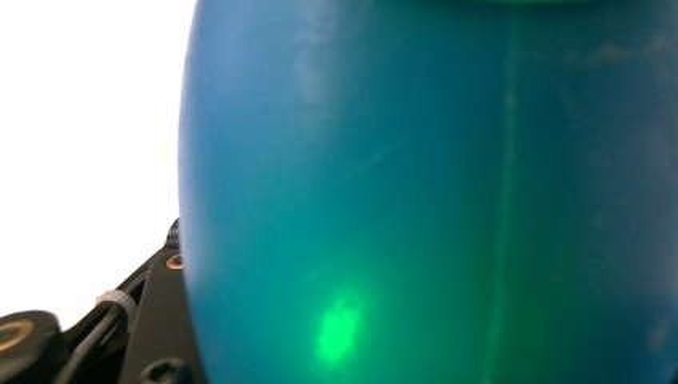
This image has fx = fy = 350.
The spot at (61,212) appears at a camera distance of 20.1 centimeters.
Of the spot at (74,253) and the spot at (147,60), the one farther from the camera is the spot at (147,60).
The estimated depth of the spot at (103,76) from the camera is 24.4 centimeters.
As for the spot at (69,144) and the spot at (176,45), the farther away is the spot at (176,45).
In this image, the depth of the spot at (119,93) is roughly 23.7 centimeters.
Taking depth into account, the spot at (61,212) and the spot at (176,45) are 13.9 centimeters apart.
